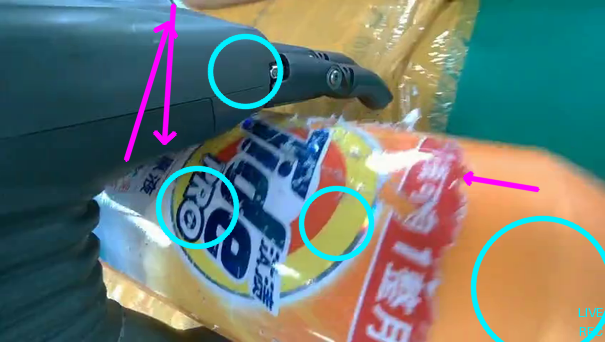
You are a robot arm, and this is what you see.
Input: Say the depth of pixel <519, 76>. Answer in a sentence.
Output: The distance between the lens and pixel <519, 76> is 148 mm.
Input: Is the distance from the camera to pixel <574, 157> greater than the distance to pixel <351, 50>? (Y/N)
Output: N
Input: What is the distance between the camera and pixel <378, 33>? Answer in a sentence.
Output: The range from the camera to pixel <378, 33> is 192 mm.
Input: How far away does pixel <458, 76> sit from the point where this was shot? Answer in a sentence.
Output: From where the picture was taken, pixel <458, 76> is about 160 mm away.
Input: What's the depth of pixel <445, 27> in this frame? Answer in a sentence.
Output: The camera is separated from pixel <445, 27> by 178 mm.
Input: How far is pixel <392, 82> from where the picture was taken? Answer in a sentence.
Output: From the viewpoint of this photo, pixel <392, 82> is 170 mm away.
